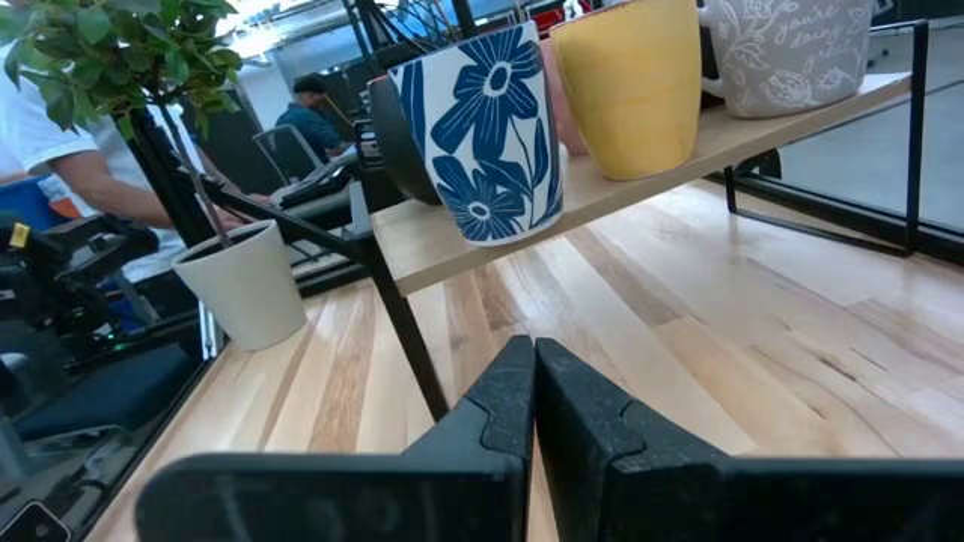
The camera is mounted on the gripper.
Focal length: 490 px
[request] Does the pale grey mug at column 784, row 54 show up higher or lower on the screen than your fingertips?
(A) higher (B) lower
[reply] A
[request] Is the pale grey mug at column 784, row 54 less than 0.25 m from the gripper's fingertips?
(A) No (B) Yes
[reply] A
